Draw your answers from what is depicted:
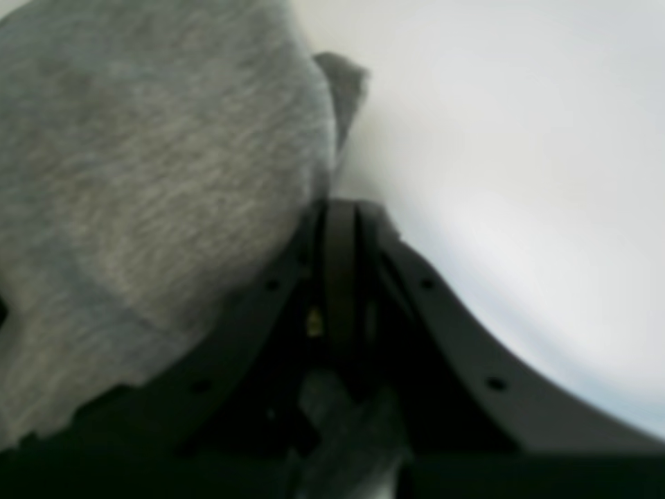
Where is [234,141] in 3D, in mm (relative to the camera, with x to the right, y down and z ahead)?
(-28, -32, 113)

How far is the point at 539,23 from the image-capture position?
9.8cm

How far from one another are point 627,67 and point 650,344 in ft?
0.23

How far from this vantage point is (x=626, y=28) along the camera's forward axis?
3.69 inches

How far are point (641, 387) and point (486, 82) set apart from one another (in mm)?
87

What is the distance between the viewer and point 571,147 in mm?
95

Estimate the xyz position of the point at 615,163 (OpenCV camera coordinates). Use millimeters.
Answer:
(72, -22, 93)

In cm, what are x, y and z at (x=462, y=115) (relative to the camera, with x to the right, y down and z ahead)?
(3.5, -3.6, 10.1)

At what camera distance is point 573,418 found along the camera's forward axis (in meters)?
0.05

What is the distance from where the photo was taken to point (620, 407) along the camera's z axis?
0.295 ft

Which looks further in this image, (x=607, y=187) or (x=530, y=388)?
(x=607, y=187)

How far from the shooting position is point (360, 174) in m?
0.11

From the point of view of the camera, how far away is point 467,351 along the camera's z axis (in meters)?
0.06

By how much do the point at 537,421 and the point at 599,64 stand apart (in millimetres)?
94

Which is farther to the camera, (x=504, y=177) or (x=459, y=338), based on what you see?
(x=504, y=177)

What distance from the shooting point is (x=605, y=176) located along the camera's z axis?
93mm

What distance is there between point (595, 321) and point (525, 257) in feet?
0.08

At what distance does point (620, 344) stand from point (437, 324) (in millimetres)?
57

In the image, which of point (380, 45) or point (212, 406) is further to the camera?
point (380, 45)

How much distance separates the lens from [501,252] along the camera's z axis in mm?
98

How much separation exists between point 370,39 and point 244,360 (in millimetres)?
93
